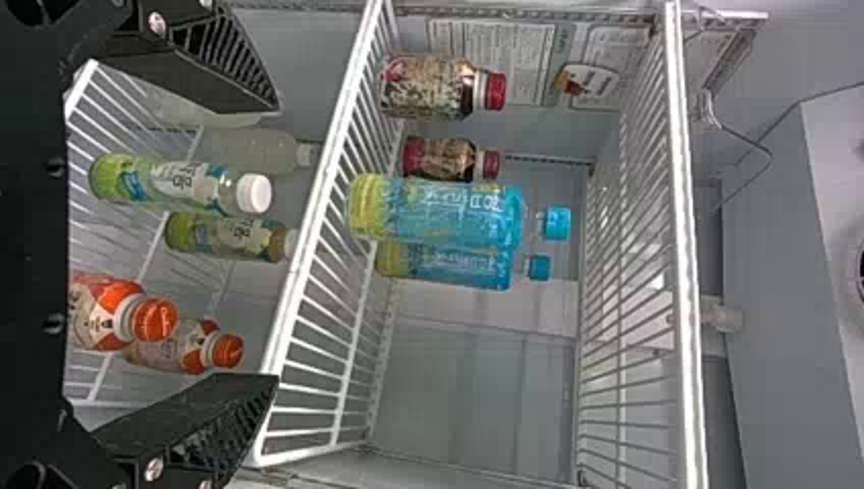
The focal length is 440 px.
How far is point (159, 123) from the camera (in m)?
0.551
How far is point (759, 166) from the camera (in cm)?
56.2
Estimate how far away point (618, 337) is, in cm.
44.8
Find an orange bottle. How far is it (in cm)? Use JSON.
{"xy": [115, 316], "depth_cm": 38.8}
